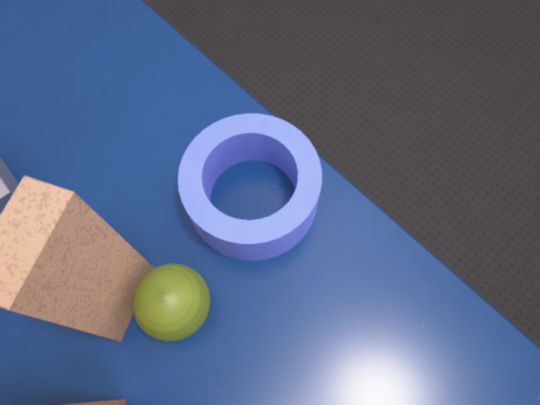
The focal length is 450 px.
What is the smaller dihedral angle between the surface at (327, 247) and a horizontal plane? 0°.
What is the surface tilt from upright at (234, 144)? 0°.
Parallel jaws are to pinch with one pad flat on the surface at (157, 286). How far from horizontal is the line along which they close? 74°.
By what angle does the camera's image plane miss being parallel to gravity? 68°.
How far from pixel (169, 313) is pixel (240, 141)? 15.2 cm.
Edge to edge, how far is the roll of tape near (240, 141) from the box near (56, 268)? 4.6 cm.
